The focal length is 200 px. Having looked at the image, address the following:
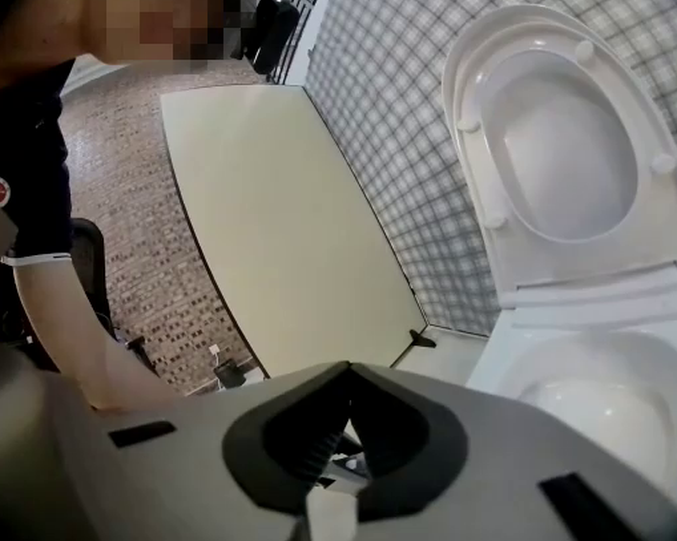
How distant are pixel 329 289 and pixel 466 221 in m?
0.624

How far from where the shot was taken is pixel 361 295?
980 mm

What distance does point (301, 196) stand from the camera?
2.985ft

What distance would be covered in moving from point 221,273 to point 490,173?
84.8 cm

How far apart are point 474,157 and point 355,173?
2.822ft

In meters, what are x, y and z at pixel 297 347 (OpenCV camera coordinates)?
(-0.171, 0.319, 0.798)

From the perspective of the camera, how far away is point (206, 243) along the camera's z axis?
69.2cm

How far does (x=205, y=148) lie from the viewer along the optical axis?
2.368 feet

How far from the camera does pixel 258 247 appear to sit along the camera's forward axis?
2.586 feet

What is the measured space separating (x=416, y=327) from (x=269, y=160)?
3.909ft

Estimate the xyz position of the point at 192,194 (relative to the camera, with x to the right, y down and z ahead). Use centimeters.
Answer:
(-59.0, -30.0, 68.1)

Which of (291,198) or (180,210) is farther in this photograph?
(180,210)

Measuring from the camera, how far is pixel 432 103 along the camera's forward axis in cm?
50.0

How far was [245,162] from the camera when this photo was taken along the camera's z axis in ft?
2.640

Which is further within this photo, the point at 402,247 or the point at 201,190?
the point at 402,247

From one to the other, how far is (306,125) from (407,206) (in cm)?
74.3

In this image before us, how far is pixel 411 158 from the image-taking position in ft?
2.302

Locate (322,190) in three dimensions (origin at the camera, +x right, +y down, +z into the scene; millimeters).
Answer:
(-82, -402, 968)

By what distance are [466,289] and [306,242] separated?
72.0 centimetres

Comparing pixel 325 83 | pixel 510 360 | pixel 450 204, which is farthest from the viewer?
pixel 325 83

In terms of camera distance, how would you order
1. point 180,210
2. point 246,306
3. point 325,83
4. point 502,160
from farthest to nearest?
point 180,210
point 325,83
point 246,306
point 502,160

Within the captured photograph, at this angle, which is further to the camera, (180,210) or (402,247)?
(180,210)

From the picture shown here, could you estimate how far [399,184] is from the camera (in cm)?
82.8
